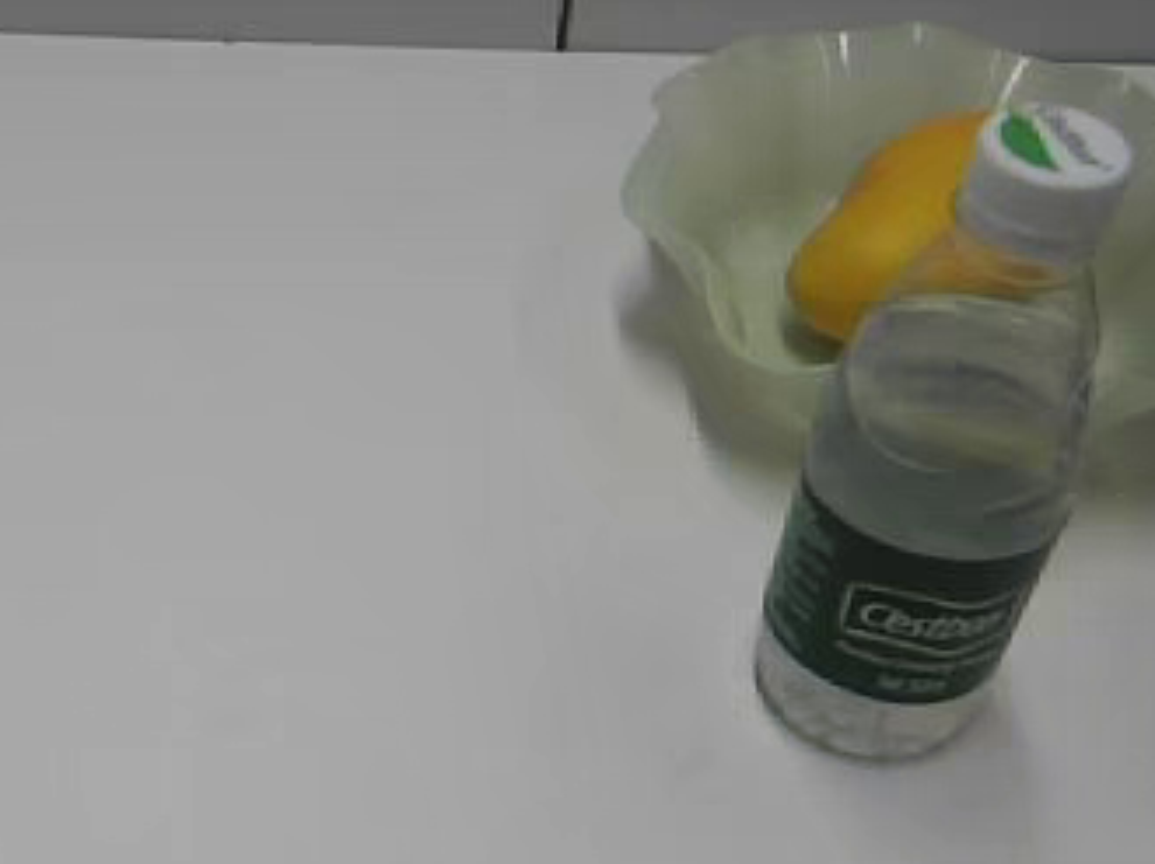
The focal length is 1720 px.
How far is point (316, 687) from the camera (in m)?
0.46
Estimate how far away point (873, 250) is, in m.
0.54
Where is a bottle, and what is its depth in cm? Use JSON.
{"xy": [929, 515], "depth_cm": 39.2}
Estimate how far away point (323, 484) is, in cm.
51.6
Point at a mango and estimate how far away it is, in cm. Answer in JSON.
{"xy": [897, 204], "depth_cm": 55.0}
